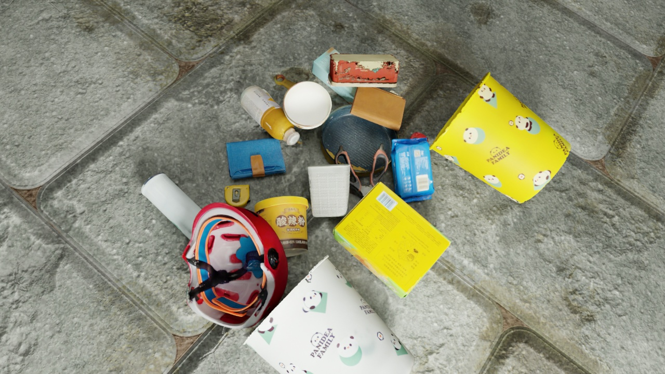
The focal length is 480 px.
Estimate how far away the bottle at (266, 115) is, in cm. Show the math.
Edges: (244, 89), (296, 143)
True size ≈ 18.3 cm
Size in pixels = √((296 - 244)² + (143 - 89)²) = 75 px
Depth = focal length × true size / size in pixels = 480 × 18.3 / 75 = 117.1 cm
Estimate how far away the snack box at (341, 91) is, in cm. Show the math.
Edges: (312, 61), (354, 98)
True size ≈ 14.8 cm
Size in pixels = √((354 - 312)² + (98 - 61)²) = 56 px
Depth = focal length × true size / size in pixels = 480 × 14.8 / 56 = 126.9 cm
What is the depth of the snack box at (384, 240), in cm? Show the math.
Edges: (353, 207), (427, 272)
True size ≈ 21.7 cm
Size in pixels = √((427 - 353)² + (272 - 207)²) = 98 px
Depth = focal length × true size / size in pixels = 480 × 21.7 / 98 = 106.3 cm
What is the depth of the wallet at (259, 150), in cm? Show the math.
Edges: (228, 162), (282, 154)
True size ≈ 13.3 cm
Size in pixels = √((282 - 228)² + (162 - 154)²) = 55 px
Depth = focal length × true size / size in pixels = 480 × 13.3 / 55 = 116.1 cm
